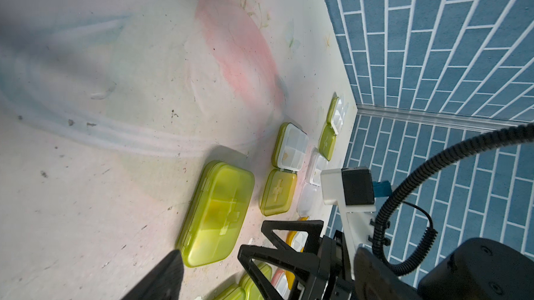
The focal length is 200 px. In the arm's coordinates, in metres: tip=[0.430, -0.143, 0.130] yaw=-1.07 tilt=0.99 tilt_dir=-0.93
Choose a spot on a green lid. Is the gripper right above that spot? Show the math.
Green lid: at (213, 224)
Where the gripper would land: (145, 179)
Error right in the picture ≈ 0.043 m
Error up in the picture ≈ -0.065 m
Picture right, in the arm's axes = (cos(yaw), sin(yaw)) = (cos(-1.07), sin(-1.07)) = (0.480, -0.877)
Picture up, in the arm's axes = (-sin(yaw), cos(yaw)) = (0.877, 0.480)
Move = error right × picture right + error up × picture up = 0.043 × (0.480, -0.877) + (-0.065) × (0.877, 0.480) = (-0.036, -0.069) m
New position = tip + move = (0.430, -0.143) + (-0.036, -0.069) = (0.394, -0.212) m
Distance to move = √((-0.036)² + (-0.069)²) = 0.078 m
Lined up (within 0.02 m)? 0.078 ≥ 0.02, so no
